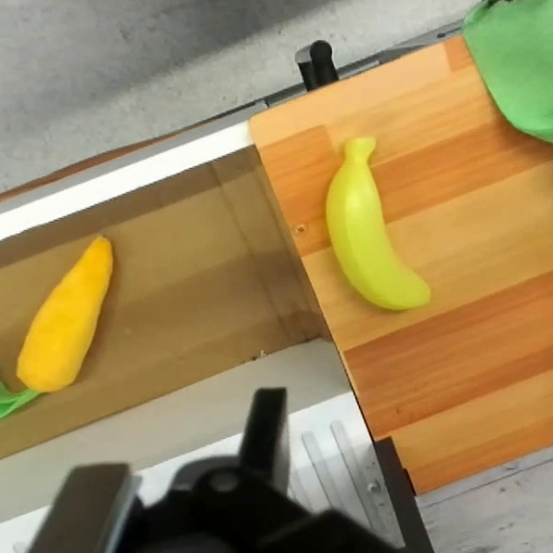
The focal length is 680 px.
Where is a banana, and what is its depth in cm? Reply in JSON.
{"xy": [383, 279], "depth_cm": 36.1}
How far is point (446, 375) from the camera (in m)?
0.399
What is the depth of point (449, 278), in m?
0.379
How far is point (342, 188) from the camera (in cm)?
34.2
